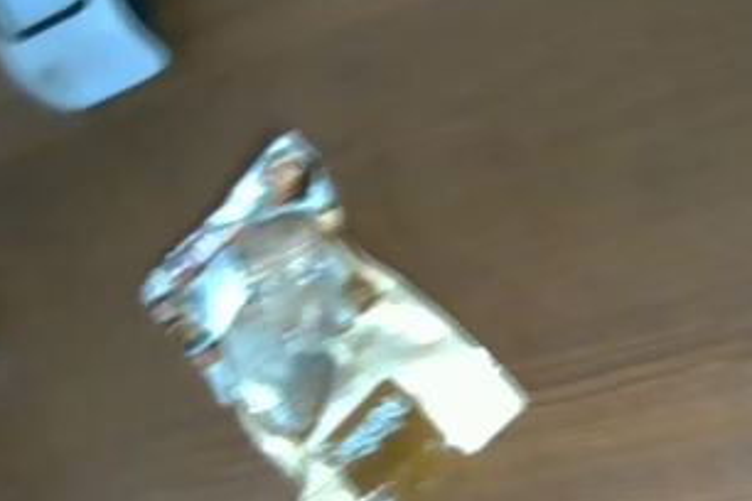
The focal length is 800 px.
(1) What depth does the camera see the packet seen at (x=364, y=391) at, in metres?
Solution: 0.461
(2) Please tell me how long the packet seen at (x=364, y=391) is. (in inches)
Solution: 8.6
